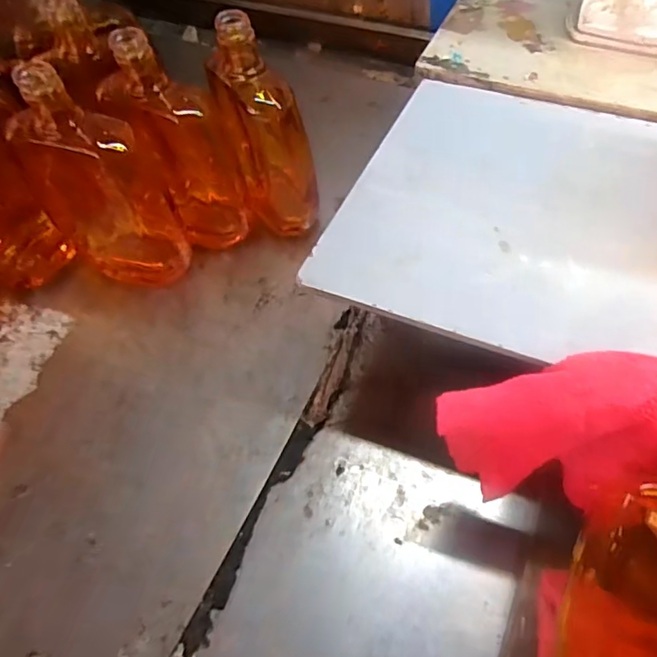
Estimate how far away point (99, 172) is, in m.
0.40
